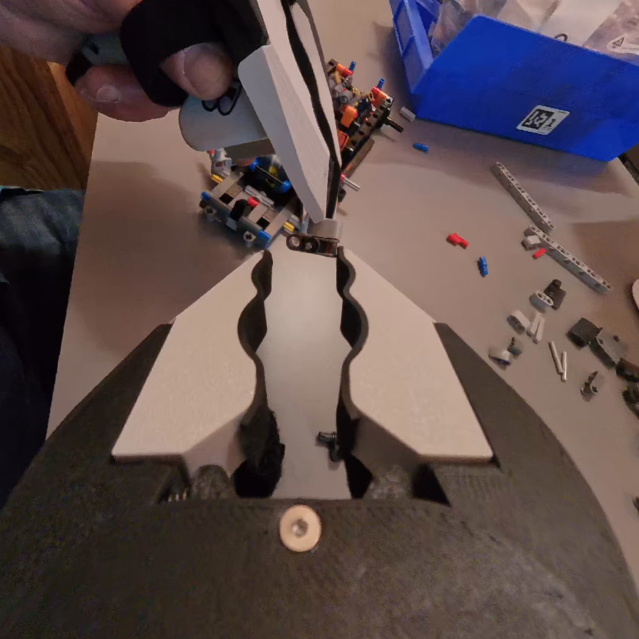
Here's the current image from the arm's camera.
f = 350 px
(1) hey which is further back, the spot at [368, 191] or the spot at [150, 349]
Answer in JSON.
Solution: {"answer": "spot at [368, 191]"}
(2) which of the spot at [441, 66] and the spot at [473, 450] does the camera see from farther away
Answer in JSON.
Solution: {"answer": "spot at [441, 66]"}
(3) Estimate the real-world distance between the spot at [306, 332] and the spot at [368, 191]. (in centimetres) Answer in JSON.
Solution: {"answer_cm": 15}
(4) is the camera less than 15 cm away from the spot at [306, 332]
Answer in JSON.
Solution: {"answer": false}
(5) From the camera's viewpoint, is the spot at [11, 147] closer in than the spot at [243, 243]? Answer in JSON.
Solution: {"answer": false}
